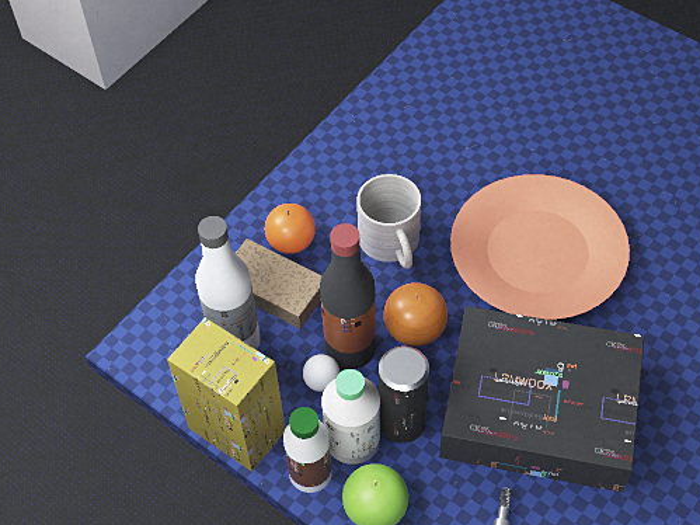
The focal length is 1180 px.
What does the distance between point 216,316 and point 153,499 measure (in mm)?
812

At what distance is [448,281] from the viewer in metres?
1.447

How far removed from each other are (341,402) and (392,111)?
1.689 ft

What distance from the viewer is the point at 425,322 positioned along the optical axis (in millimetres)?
1347

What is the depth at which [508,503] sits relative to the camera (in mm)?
1273

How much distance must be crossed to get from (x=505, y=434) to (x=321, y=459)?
0.652 ft

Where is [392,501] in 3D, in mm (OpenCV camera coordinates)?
(44, 249, 1228)

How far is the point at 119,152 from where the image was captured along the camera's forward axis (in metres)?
2.449

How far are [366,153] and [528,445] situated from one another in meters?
0.483

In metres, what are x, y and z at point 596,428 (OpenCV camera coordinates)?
(0.263, 0.177, 1.268)

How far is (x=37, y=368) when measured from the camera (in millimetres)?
2166

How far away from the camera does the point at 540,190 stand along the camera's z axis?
150.5 centimetres

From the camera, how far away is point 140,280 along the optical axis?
2270 mm

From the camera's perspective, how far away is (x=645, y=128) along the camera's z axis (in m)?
1.573

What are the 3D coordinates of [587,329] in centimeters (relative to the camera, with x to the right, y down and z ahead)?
(26.6, 7.5, 133.7)

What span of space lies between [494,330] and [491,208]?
0.212 meters

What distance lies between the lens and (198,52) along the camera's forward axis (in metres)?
2.601
